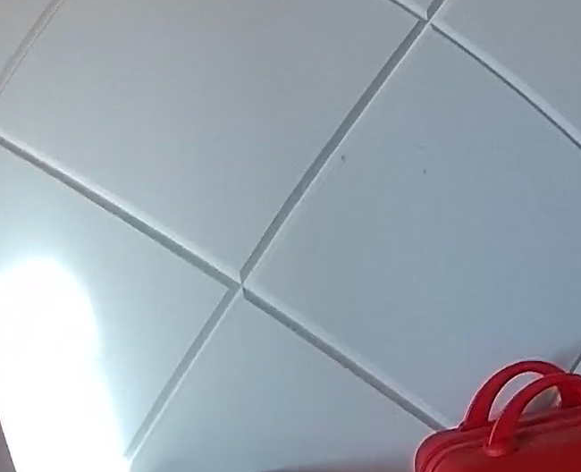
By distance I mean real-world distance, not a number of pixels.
How much distance lies between the spot at pixel (576, 125) and the spot at pixel (116, 335), point to point? -> 65.4cm
Determine the distance from the spot at pixel (521, 240) to the spot at pixel (29, 229). -> 61.1cm
Give me the depth of the spot at pixel (498, 19). -> 66.4cm
Need depth of the spot at pixel (184, 66) from the camera. -> 65.1cm
Estimate how far from the lens the spot at pixel (576, 125) is. -> 66.1cm
Let me know the depth of the spot at pixel (116, 335). -> 63.4cm
